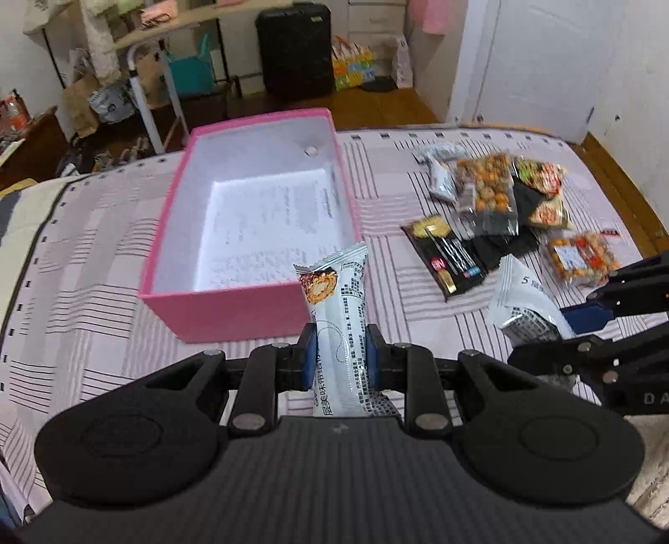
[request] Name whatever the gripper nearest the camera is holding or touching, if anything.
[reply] A white snack packet
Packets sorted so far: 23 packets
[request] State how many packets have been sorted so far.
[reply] 23 packets have been sorted so far.
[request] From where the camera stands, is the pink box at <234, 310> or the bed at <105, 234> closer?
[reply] The pink box
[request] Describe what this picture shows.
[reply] A black gripper holds a white snack packet over a patterned cloth with an open pink box and several other packaged snacks, while another black gripper reaches in from the right.
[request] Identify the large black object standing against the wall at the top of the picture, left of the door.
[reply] It is a black suitcase.
